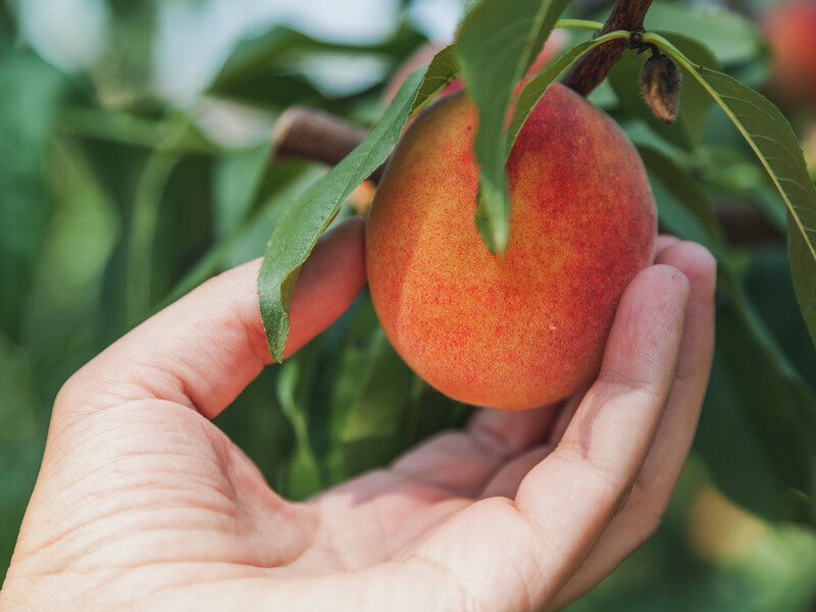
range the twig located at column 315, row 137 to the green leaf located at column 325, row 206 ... 61 millimetres
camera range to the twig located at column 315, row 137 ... 238 millimetres
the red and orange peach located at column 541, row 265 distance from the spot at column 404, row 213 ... 32 millimetres
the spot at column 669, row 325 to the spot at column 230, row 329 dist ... 103 millimetres
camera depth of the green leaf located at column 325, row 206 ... 182 millimetres
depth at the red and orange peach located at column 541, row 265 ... 185 millimetres
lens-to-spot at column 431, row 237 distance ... 189 millimetres
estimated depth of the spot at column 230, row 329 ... 219 millimetres
